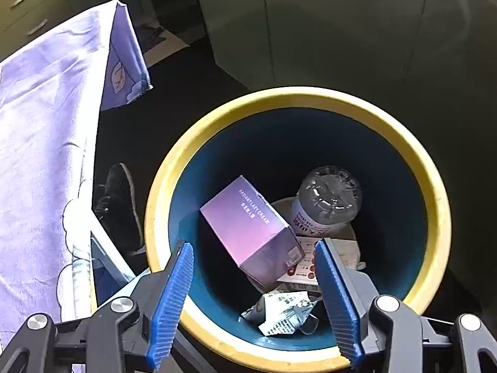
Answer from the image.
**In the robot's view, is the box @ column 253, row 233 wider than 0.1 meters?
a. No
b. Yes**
a

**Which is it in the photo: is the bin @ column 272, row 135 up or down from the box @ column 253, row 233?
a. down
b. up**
b

